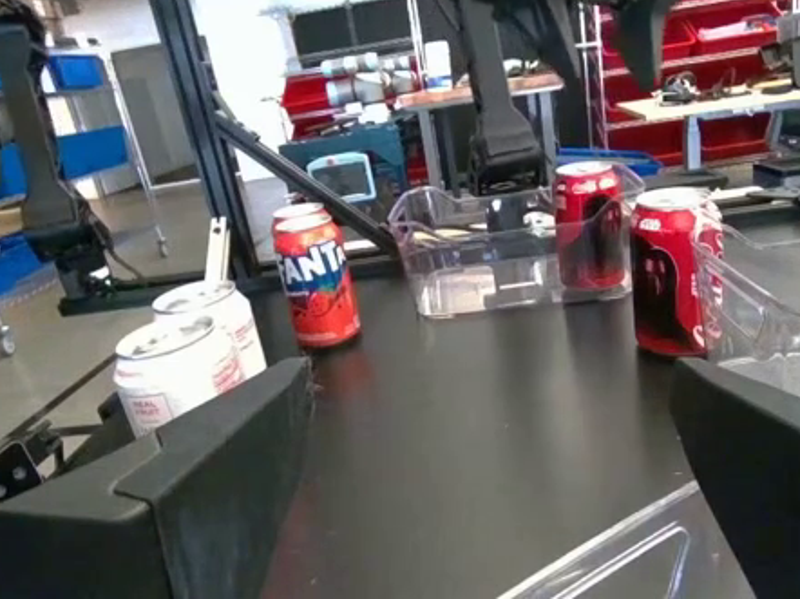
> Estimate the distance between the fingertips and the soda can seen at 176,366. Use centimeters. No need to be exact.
~26 centimetres
